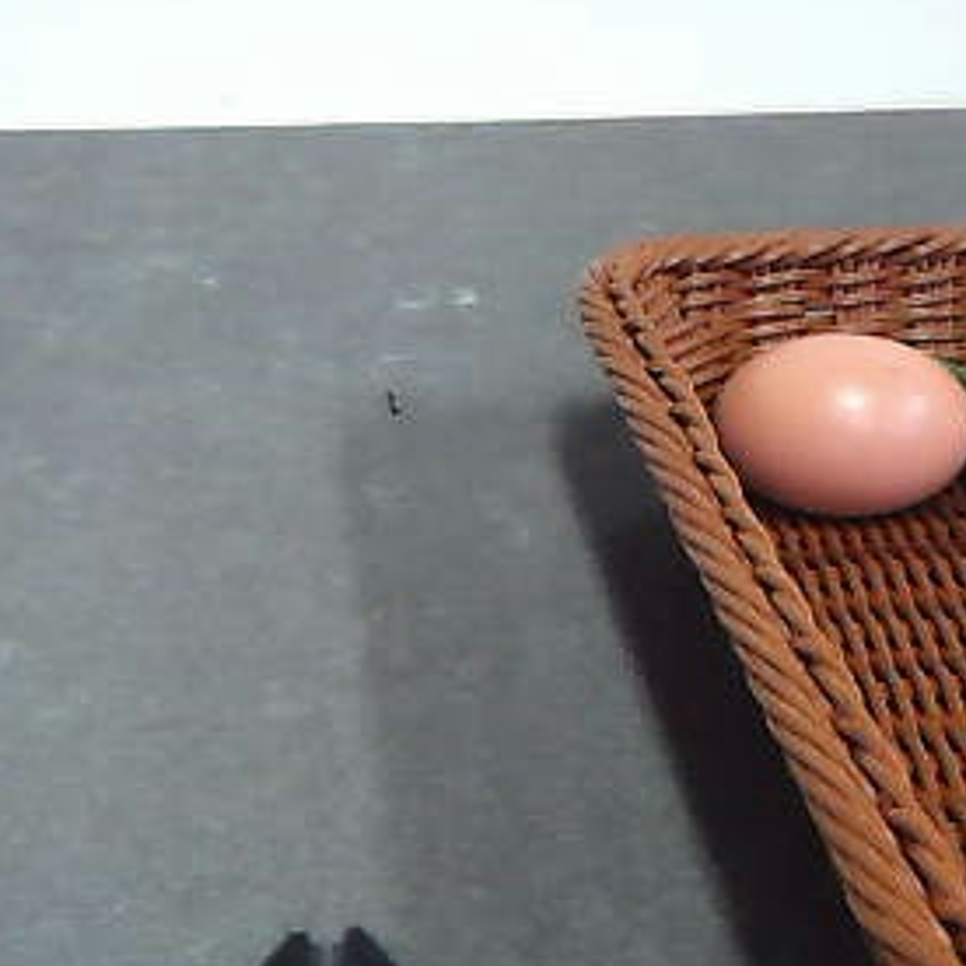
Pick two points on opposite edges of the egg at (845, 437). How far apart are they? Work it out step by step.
Actual span ≈ 4.5 cm
Opposite edges: (845, 334), (845, 516)
Span in pixels = 516 - 334 = 182 px
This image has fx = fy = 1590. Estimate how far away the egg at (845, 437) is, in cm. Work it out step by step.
Distance = focal length × actual span / span in pixels = 1590 × 4.5 / 182 = 39.3 cm
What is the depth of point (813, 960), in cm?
28.7
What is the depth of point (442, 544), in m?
0.412
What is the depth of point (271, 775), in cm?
33.4
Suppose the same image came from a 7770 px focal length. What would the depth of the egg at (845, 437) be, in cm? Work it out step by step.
Distance = focal length × actual span / span in pixels = 7770 × 4.5 / 182 = 192.1 cm
